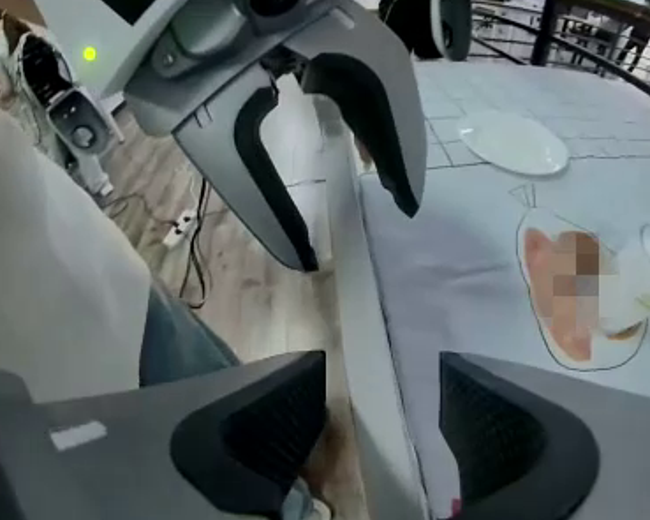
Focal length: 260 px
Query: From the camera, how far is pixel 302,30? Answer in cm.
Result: roughly 8.8 cm
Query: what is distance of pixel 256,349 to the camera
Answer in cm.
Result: roughly 94.1 cm
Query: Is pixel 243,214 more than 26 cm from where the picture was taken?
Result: no
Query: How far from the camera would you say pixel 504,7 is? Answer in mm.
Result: roughly 1461 mm
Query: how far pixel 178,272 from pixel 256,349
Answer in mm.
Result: roughly 537 mm
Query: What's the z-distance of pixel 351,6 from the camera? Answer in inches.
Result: roughly 3.3 in
